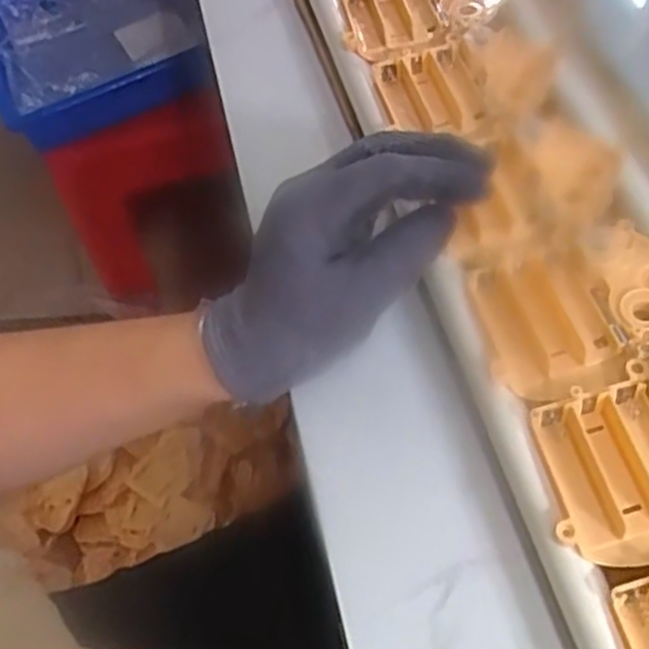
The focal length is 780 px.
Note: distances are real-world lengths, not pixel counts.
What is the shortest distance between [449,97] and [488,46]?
3.5 cm

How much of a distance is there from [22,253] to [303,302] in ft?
4.757

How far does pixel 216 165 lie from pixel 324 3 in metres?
0.412

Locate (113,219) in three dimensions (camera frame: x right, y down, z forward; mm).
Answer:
(-250, -127, 967)

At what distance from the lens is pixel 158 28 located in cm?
98.5

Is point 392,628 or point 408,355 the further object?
point 408,355

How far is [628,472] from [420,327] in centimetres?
10.6

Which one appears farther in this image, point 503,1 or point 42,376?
point 503,1

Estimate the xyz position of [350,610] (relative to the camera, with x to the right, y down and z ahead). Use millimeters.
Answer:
(11, 115, 323)

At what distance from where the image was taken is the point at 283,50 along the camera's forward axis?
19.22 inches

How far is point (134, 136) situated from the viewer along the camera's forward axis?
0.887 meters

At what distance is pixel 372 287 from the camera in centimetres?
31.5

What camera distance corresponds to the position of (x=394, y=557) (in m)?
0.326

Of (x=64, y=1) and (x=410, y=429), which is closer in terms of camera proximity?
(x=410, y=429)

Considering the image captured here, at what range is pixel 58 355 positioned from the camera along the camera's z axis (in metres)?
0.366

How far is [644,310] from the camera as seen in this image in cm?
33.7

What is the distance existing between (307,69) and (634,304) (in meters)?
0.253

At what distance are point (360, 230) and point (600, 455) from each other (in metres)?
0.133

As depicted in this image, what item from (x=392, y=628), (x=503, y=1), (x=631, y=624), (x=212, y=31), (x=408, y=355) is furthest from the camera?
(x=212, y=31)

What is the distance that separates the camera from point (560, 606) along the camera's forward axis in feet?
0.952

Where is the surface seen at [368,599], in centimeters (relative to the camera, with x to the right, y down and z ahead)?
(1.9, 11.0, 32.2)

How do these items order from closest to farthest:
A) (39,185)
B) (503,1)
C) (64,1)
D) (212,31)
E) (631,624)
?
(631,624), (503,1), (212,31), (64,1), (39,185)

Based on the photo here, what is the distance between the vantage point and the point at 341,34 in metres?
0.443
